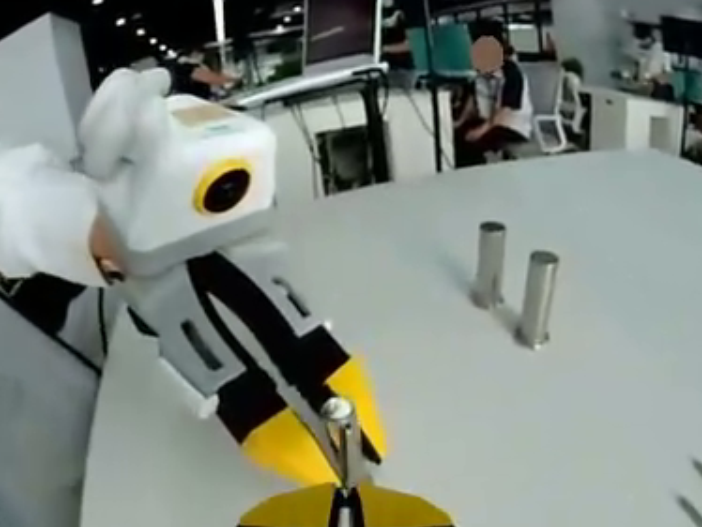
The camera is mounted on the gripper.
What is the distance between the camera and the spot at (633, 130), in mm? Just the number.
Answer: 2561
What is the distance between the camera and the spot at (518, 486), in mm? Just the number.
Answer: 161
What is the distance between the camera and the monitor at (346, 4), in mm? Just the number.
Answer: 661
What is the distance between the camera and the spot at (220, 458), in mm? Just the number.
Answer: 197
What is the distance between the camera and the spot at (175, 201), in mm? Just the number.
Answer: 138
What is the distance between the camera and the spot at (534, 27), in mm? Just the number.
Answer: 4439
